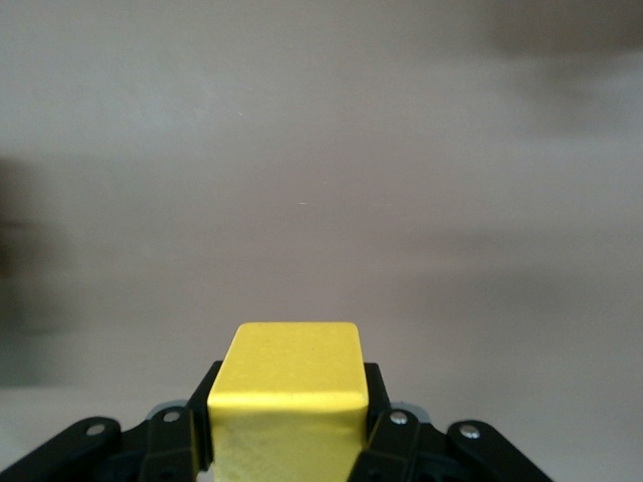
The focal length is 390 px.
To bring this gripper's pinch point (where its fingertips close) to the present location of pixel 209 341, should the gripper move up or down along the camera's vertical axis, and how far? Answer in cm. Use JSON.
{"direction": "down", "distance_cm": 9.2}

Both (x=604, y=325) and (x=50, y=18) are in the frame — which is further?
(x=604, y=325)

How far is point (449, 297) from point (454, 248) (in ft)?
0.245

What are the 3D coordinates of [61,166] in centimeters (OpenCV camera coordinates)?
(-36.3, -10.6, 53.3)

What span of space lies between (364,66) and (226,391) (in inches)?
18.57

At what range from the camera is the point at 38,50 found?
1.635 feet

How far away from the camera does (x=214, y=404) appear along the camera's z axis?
0.119 meters

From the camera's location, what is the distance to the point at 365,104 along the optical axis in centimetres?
50.8

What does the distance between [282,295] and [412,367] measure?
229 millimetres

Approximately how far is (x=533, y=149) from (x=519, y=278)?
0.602 ft

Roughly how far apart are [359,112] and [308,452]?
45.8 centimetres

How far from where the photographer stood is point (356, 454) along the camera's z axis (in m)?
0.122

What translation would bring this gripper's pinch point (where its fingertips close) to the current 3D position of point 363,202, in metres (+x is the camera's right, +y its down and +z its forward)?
(0.065, -0.115, 0.375)

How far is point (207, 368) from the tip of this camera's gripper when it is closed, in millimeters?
491

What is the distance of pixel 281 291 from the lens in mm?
572

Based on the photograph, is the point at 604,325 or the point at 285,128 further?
the point at 604,325

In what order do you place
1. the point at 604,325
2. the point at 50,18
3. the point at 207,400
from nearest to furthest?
the point at 207,400 < the point at 50,18 < the point at 604,325

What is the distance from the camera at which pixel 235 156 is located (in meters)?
0.526

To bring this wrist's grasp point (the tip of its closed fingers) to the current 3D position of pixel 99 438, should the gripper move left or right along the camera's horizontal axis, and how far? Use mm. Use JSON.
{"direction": "left", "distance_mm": 50}

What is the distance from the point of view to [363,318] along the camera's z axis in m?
0.580

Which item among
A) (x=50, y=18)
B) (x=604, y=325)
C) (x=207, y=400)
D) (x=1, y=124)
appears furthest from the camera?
(x=604, y=325)

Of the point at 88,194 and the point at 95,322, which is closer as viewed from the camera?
the point at 88,194

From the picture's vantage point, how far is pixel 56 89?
1.670ft

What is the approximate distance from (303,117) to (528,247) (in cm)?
36.4

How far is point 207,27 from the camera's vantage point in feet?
1.605

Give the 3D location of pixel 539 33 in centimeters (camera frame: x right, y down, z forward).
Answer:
(27.1, -26.4, 48.5)

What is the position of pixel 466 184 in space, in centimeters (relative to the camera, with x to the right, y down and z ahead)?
(19.5, -8.0, 53.1)
